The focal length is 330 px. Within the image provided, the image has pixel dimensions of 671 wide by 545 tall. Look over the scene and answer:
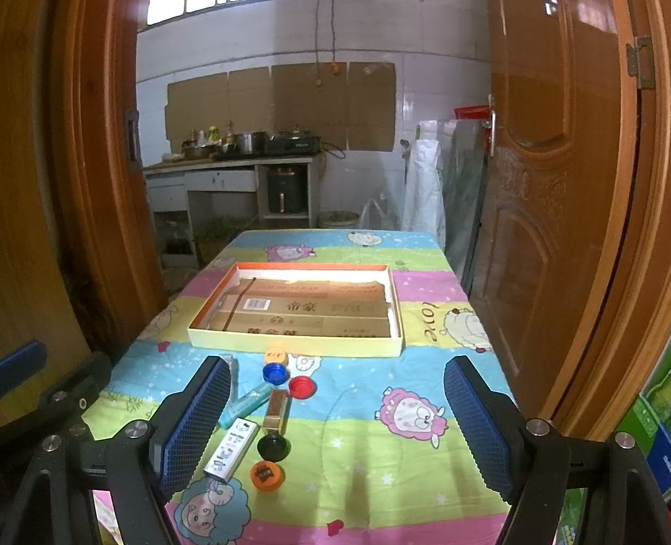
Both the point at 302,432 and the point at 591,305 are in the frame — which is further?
the point at 591,305

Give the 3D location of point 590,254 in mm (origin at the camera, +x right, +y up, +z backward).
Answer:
(494, 34, -499)

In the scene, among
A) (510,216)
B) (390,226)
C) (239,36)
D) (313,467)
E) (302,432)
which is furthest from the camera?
(239,36)

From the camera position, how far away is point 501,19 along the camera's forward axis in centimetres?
79.9

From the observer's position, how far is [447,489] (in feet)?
0.802

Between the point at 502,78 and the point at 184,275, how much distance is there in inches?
63.54

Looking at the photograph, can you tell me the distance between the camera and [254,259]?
730 mm

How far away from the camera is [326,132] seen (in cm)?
220.7

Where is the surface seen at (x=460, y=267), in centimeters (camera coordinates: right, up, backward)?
(64.7, 2.3, -163.1)

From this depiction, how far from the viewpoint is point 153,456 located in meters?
0.069

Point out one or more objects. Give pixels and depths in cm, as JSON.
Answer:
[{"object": "blue cap", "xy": [274, 373], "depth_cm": 39.0}, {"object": "shallow rectangular cream cardboard tray", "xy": [291, 339], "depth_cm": 41.9}, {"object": "orange round cap", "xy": [266, 474], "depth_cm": 25.6}, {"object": "red cap", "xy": [302, 388], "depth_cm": 37.1}, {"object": "bright cartoon-print cloth", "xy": [399, 440], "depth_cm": 30.5}, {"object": "black round cap", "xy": [273, 447], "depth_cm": 28.8}]

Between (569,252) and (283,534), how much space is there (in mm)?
718

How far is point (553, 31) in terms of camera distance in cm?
49.4

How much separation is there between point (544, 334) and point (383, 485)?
0.641 m

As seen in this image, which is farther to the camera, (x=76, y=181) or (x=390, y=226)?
(x=390, y=226)

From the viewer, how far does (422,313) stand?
0.521m

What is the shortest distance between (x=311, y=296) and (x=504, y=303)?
74.2 centimetres

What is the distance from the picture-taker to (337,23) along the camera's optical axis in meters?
1.864
